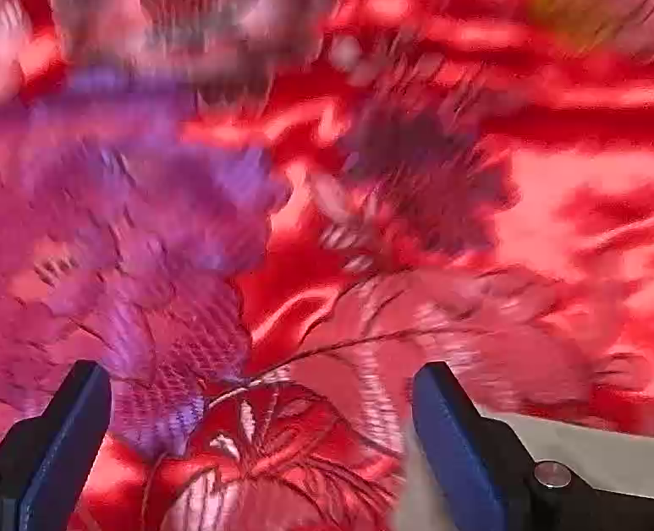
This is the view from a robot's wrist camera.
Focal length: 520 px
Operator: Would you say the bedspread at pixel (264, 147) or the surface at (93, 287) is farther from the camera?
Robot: bedspread at pixel (264, 147)
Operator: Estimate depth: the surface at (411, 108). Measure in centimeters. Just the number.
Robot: 19.8
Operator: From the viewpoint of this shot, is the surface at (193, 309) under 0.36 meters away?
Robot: yes
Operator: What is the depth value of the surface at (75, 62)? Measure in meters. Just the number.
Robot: 0.197
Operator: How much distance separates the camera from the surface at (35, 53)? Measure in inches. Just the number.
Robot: 7.8
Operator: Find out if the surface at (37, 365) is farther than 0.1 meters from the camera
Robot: yes
